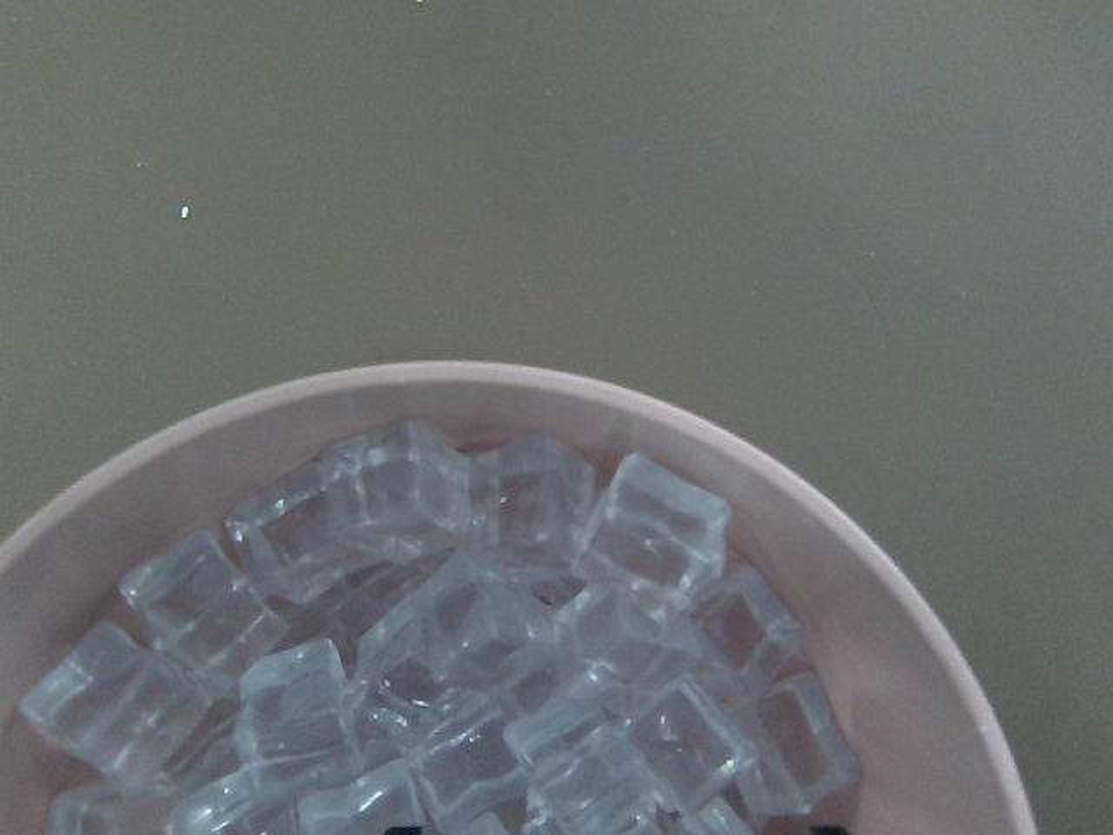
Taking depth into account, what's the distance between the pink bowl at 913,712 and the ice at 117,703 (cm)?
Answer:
~19.4 cm
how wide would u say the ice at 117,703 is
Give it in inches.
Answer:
~1.2 in
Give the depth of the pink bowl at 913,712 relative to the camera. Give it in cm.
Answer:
~21.4 cm
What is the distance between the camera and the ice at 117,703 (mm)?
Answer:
~172 mm
